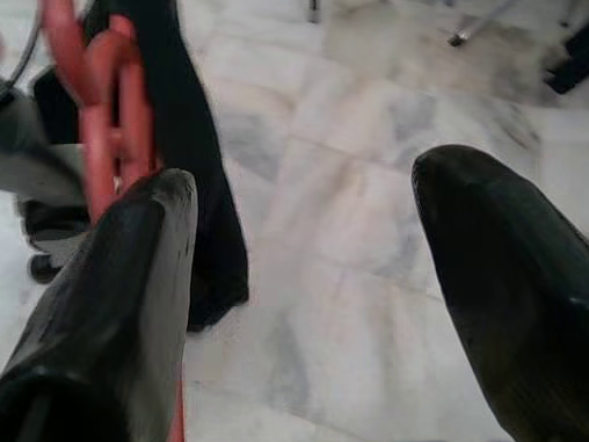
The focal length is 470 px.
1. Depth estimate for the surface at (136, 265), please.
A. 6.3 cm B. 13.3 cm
A
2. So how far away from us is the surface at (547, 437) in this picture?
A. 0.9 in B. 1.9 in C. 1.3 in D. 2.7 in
D
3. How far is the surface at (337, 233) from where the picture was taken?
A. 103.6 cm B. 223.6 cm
A
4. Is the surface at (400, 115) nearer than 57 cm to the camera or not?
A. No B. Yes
A
